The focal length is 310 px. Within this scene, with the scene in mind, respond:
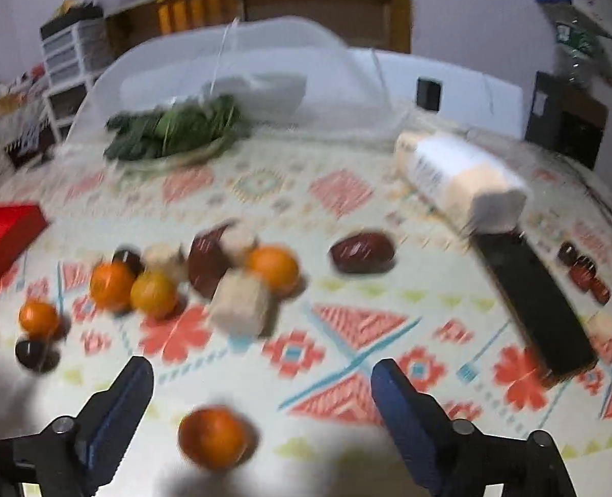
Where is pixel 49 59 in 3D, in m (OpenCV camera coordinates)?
(-1.282, -1.063, 1.002)

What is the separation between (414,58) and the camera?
76.8cm

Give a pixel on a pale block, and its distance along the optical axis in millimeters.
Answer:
[241, 306], 175 millimeters

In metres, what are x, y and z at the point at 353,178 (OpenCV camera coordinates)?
(0.058, -0.082, 0.362)

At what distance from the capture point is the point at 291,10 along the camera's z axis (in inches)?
46.33

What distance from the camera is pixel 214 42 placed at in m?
0.49

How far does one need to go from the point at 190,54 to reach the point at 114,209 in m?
0.40

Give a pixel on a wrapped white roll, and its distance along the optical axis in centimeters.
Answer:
[460, 181], 26.2 centimeters

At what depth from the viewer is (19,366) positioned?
151 mm

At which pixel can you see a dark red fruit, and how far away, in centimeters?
(361, 252), 22.5 centimeters

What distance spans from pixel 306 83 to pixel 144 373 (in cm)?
48.9

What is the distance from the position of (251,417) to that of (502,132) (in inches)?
40.90

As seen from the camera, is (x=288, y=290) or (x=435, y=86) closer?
(x=288, y=290)

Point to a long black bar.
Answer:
[531,301]

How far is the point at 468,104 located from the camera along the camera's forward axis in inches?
31.17

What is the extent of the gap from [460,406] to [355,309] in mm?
98

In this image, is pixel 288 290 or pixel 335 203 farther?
pixel 335 203

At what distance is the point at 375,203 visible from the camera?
1.055 ft

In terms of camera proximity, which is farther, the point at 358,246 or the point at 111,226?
the point at 111,226

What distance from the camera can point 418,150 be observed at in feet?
1.04

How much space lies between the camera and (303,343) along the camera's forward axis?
7.51 inches
